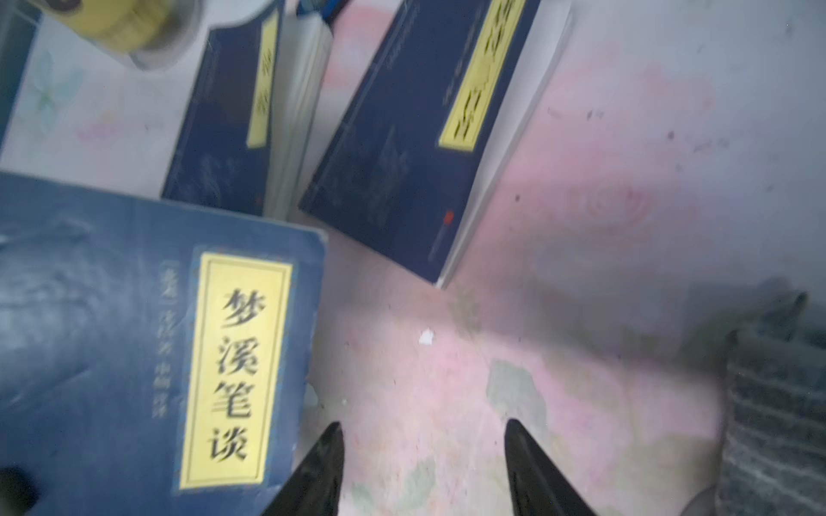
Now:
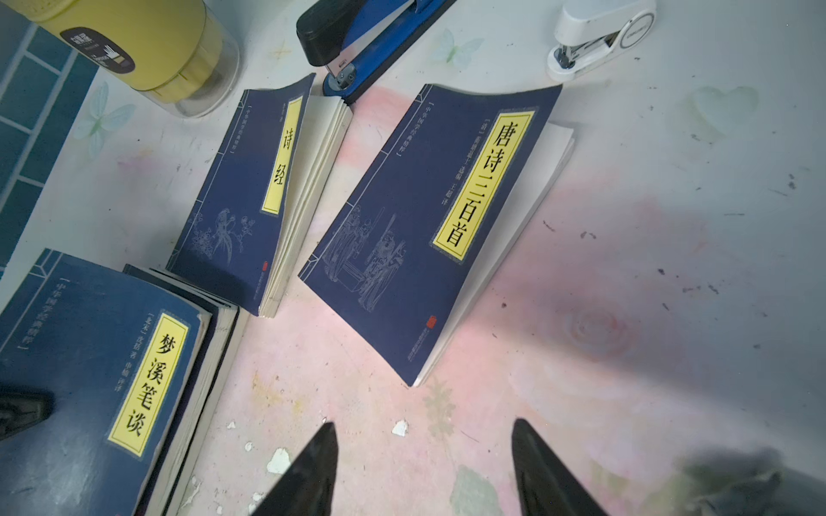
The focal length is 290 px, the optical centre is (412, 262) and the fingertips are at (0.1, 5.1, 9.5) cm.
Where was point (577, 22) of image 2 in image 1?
out of view
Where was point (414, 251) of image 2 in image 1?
[419, 158]
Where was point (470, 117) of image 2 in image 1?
[461, 10]
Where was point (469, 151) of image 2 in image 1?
[465, 42]
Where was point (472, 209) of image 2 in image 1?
[476, 97]
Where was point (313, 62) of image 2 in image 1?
out of view
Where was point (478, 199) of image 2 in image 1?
[481, 86]
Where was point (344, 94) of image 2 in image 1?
[322, 13]
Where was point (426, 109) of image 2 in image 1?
[413, 14]
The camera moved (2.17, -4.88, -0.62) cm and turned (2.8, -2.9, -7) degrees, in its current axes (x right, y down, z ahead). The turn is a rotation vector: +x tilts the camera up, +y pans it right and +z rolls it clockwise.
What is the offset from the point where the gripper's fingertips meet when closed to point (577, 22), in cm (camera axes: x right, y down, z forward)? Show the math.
In image 1: out of view, so can't triangulate
Depth by eye ≈ 18.4 cm
Right of the camera ≈ 10.5 cm
Down from the camera ≈ -14.3 cm
From the fingertips = (right, down, depth) - fingertips = (10.5, -14.3, 18.4) - (0.1, 5.1, 9.5) = (10.4, -19.4, 8.9) cm
Is that point where the fingertips would close? no
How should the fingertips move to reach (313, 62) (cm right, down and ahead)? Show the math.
In image 1: out of view, so can't triangulate
Depth by eye ≈ 23.8 cm
Right of the camera ≈ -8.2 cm
Down from the camera ≈ -15.3 cm
From the fingertips = (right, down, depth) - fingertips = (-8.2, -15.3, 23.8) - (0.1, 5.1, 9.5) = (-8.3, -20.4, 14.3) cm
Is that point where the fingertips would close? no
